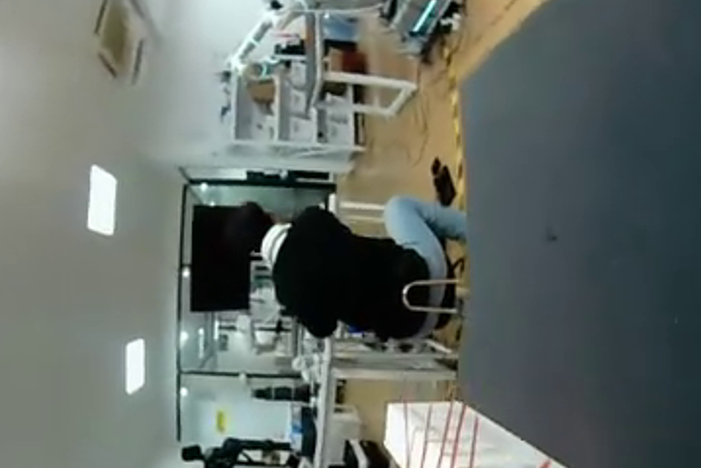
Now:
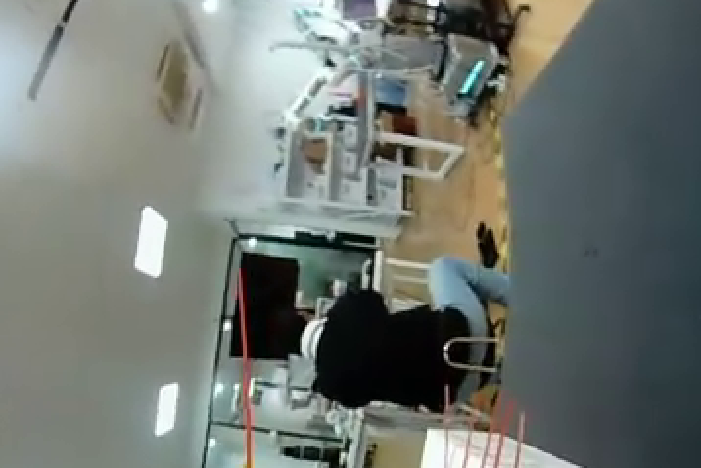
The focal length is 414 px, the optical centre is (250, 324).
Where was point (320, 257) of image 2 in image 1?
[273, 196]
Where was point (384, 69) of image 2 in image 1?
[332, 9]
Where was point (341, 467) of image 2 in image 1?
[313, 411]
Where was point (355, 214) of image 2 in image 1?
[306, 152]
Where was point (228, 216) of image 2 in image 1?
[177, 163]
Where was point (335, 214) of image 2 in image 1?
[286, 153]
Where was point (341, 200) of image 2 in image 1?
[292, 139]
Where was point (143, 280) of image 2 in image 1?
[97, 240]
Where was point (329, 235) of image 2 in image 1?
[282, 174]
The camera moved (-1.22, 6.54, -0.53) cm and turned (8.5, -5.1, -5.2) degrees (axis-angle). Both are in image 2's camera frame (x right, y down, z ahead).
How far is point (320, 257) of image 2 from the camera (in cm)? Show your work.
Same point in image 1: (273, 196)
Lens distortion: small
With the camera's turn undone = (273, 196) rotated by (-8.5, 5.1, 5.2) degrees = (317, 264)
Parallax in y = 264 - 257 = 7 px, too small to triangulate
Depth by eye ≈ 582.3 cm
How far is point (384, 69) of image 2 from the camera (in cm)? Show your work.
Same point in image 1: (332, 9)
Lens distortion: too large to triangulate
Depth by eye ≈ 222.1 cm
